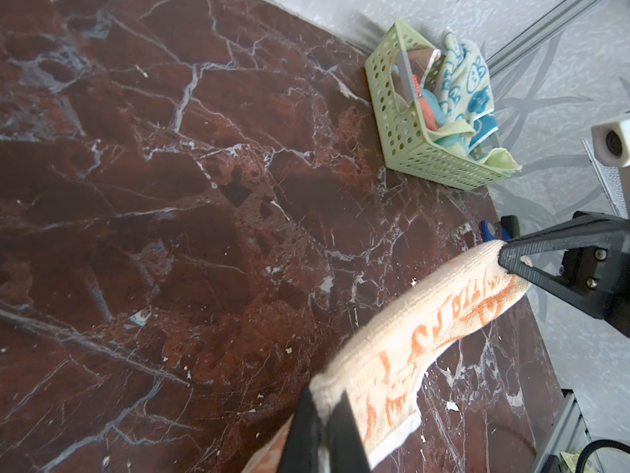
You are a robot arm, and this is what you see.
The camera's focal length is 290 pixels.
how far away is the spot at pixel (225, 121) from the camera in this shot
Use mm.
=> around 301 millimeters
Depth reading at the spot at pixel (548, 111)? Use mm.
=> around 626 millimeters
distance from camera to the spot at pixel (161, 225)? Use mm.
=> around 237 millimeters
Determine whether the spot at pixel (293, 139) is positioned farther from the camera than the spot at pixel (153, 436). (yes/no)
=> yes
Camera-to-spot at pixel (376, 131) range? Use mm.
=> around 462 millimeters
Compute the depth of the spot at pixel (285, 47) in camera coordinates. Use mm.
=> around 391 millimeters
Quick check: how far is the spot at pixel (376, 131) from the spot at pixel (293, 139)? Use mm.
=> around 175 millimeters
